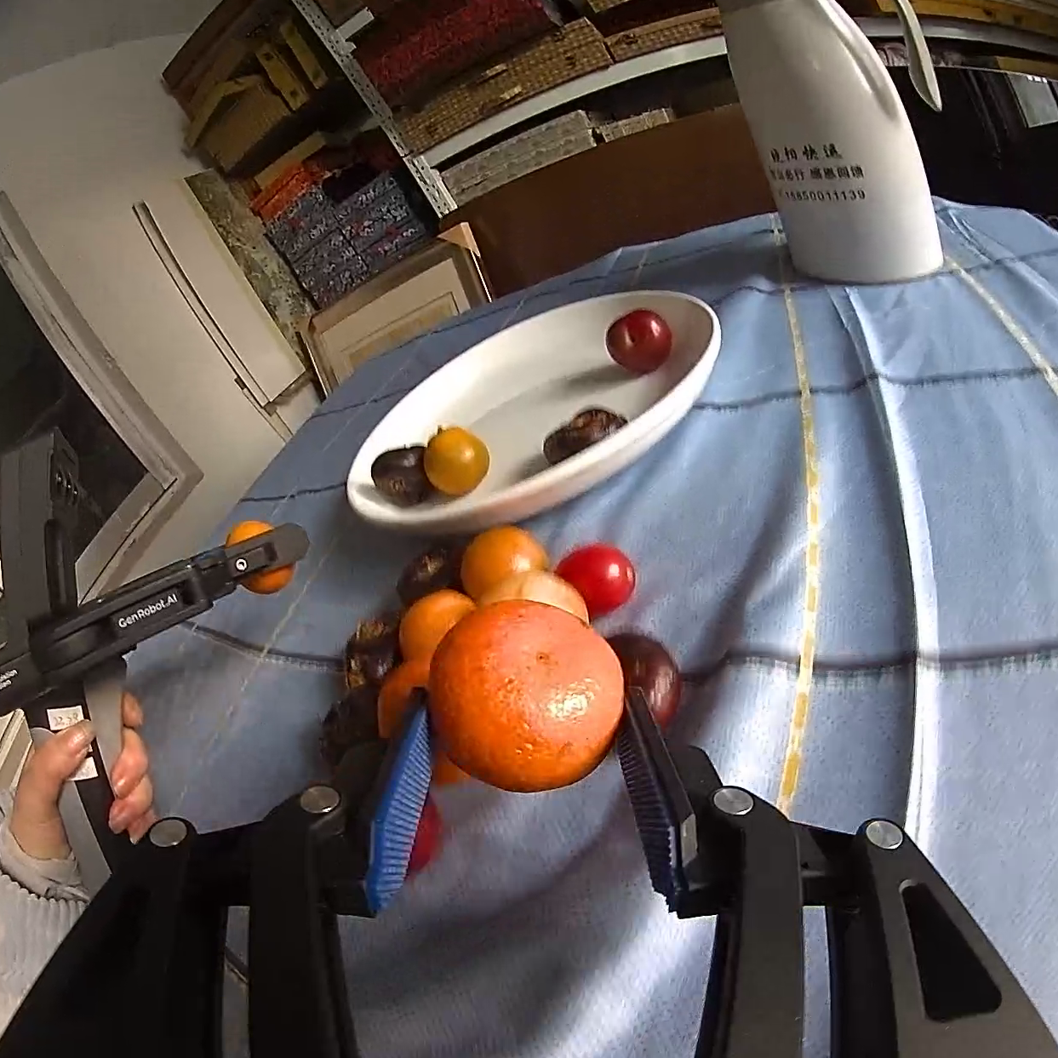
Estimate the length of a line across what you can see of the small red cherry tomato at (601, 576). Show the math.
True size ≈ 2.7 cm
Edges: (578, 549), (623, 603)
Size in the image = √((623 - 578)² + (603 - 549)²) = 70 px
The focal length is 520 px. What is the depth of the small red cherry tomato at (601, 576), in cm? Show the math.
Depth = focal length · true size / size in the image = 520 · 2.7 / 70 = 20.1 cm
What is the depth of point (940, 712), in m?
0.115
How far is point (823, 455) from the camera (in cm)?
20.4
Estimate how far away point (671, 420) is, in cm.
23.3
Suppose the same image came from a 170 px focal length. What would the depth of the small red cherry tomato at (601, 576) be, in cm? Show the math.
Depth = focal length · true size / size in the image = 170 · 2.7 / 70 = 6.6 cm
